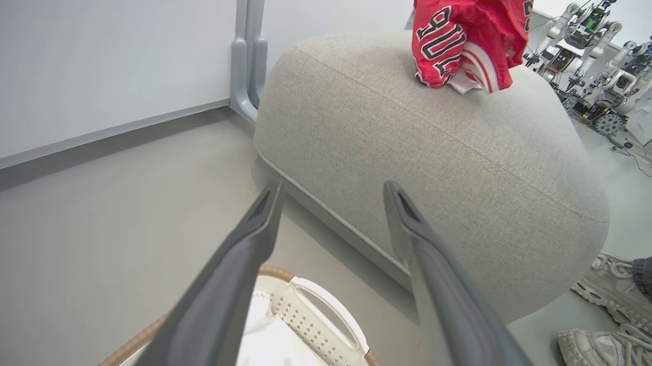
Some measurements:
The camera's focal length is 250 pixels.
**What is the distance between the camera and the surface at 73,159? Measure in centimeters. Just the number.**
48.4

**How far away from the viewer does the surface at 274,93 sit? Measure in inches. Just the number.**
16.4

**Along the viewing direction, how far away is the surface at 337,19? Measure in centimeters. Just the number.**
83.2

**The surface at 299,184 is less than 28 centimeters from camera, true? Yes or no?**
no

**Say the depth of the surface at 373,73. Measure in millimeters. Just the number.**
359

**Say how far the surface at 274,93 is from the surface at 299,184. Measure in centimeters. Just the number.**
16.5

